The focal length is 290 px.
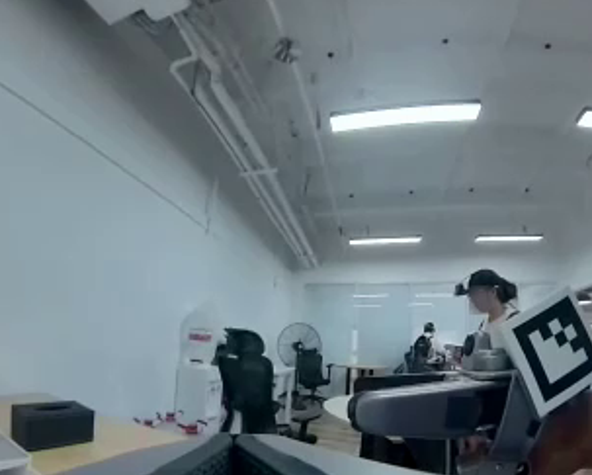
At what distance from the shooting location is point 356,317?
5.235 meters

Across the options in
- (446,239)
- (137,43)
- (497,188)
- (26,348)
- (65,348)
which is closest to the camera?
(26,348)

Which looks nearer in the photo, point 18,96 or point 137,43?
point 18,96

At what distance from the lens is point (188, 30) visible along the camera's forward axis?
5.157 feet

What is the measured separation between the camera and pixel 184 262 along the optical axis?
7.460 ft

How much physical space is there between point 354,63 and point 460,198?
330.6 cm

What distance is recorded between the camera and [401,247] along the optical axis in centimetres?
557.6

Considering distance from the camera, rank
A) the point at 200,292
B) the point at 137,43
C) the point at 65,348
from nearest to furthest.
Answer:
the point at 65,348 → the point at 137,43 → the point at 200,292

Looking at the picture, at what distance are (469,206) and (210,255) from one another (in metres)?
4.451

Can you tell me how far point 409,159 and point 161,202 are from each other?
3405mm

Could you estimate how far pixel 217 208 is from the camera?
9.712 feet

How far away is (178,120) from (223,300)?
5.810ft

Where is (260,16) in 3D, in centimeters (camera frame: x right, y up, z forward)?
(-20.7, 181.8, 220.4)

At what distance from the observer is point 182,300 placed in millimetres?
2197

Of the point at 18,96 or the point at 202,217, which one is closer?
the point at 18,96

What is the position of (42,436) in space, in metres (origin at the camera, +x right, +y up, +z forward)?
(-0.587, -0.461, 0.429)

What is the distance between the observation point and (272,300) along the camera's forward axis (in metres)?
4.494

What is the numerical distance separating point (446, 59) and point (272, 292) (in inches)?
143.08

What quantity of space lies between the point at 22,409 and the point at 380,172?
15.392 ft

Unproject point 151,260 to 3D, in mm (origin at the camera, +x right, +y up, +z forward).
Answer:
(-992, -142, 1874)

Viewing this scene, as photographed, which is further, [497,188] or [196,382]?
[497,188]

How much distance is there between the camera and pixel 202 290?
8.243ft

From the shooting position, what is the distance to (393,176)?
180.43 inches
